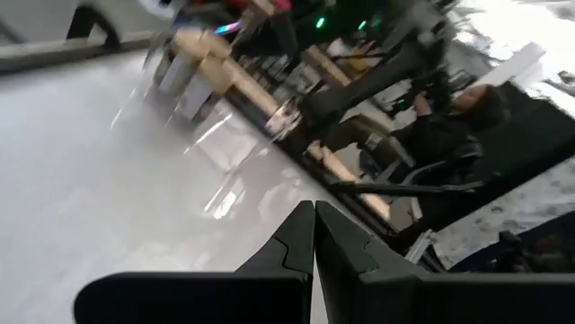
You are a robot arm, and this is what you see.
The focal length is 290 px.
At what distance from the camera does point (95, 160) appear? Use a full sentence.
The distance between the lens and point (95, 160) is 37.4 centimetres.
Can you estimate how far point (22, 177) is from point (102, 76)? Use a full sentence.
The estimated distance from point (22, 177) to point (102, 76) is 22.3 centimetres.
Judging by depth only, is point (14, 184) nearer to the viewer than point (102, 76)? Yes or no?
yes
How far into the scene is point (29, 18), counting from the camera? Use a full sentence.
The z-distance from the camera to point (29, 18) is 159.8 centimetres.
Distance from camera: which is greater, point (535, 203) or point (22, 177)? Use a full sentence.
Of point (535, 203) and point (22, 177), the more remote from the camera is point (535, 203).
